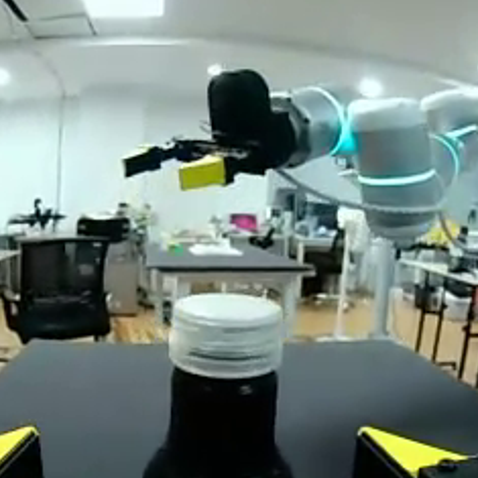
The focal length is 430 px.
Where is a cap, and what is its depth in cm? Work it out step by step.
Location: (226, 336)
Edge pixels: (169, 335), (281, 335)
Span in pixels = 281 - 169 = 112 px
Real span ~ 3.9 cm
Distance from the camera = focal length * real span / span in pixels = 430 * 3.9 / 112 = 15.0 cm
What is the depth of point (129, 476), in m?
0.356
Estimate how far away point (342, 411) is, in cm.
49.3
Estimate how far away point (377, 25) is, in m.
2.615
